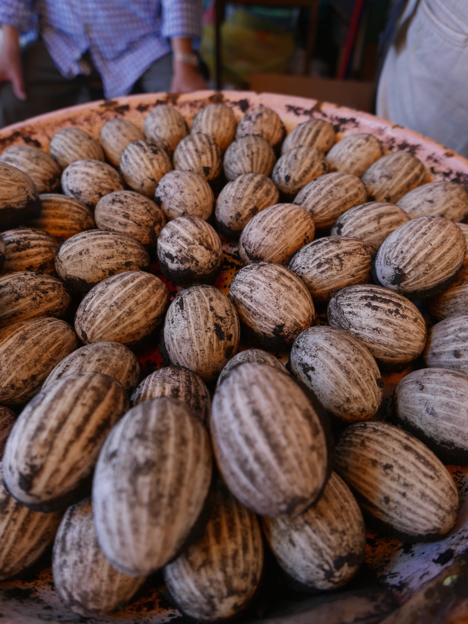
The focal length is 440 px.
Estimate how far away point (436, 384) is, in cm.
20.9
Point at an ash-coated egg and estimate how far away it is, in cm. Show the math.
Pixel: (151, 485)
Endpoints: (129, 574), (172, 399)
Span in the image = sqrt((172 - 129)**2 + (574 - 399)**2) = 180 px
Real span ~ 6.0 cm
Depth = focal length * real span / span in the image = 440 * 6.0 / 180 = 14.7 cm
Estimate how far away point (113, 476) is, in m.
0.147
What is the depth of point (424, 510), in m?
0.177
